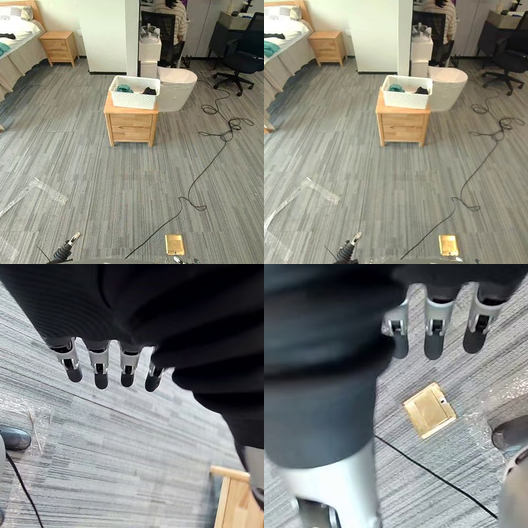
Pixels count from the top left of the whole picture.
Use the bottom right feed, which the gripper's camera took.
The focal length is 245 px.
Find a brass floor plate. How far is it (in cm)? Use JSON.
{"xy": [430, 410], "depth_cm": 64.9}
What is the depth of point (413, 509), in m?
0.654
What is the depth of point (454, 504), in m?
0.620
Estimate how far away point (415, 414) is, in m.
0.662
